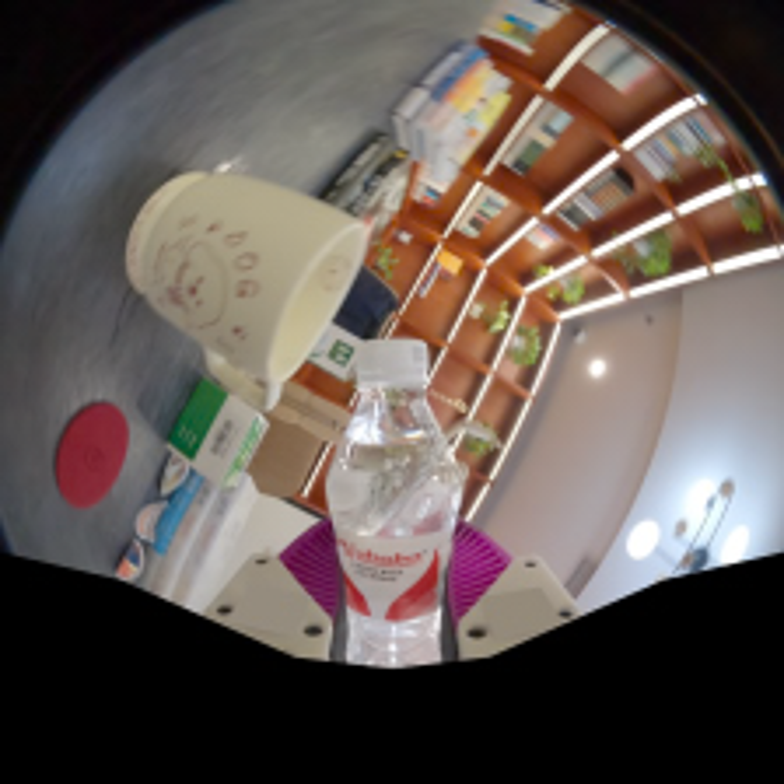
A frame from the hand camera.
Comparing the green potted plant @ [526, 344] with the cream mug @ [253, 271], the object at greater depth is the green potted plant.
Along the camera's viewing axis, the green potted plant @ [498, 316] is 2417 mm out.
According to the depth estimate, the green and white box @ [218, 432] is 257 mm from the camera.
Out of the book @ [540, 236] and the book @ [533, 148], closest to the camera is the book @ [533, 148].
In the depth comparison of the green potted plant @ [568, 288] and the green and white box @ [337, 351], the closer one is the green and white box.
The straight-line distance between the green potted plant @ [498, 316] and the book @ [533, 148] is 1481 mm.
